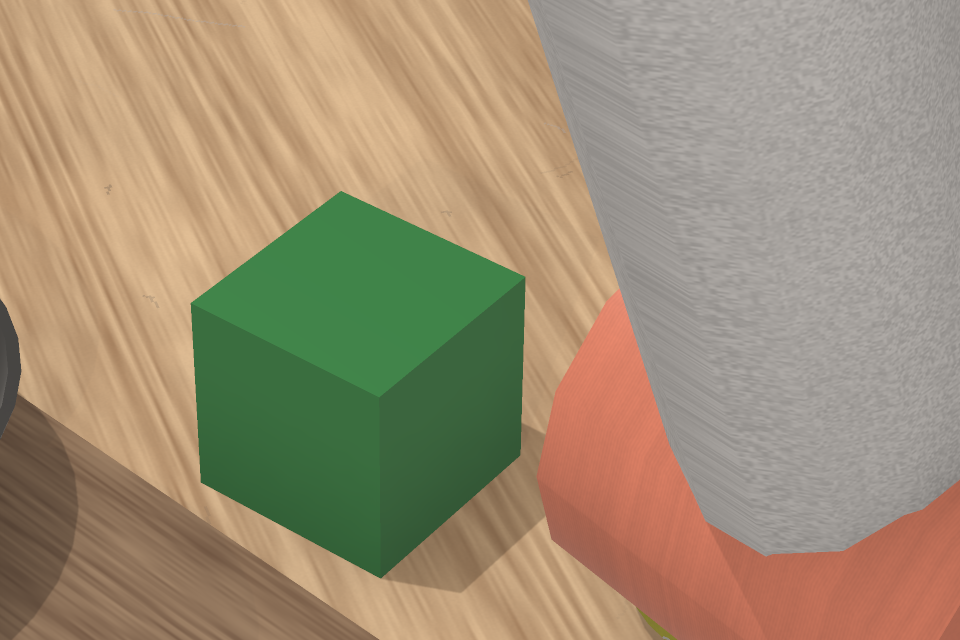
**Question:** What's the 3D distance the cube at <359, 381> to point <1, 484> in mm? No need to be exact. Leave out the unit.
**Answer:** 105

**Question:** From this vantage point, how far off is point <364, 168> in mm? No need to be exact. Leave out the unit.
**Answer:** 843

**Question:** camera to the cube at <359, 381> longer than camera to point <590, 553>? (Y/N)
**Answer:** Y

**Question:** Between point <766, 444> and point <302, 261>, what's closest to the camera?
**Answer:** point <766, 444>

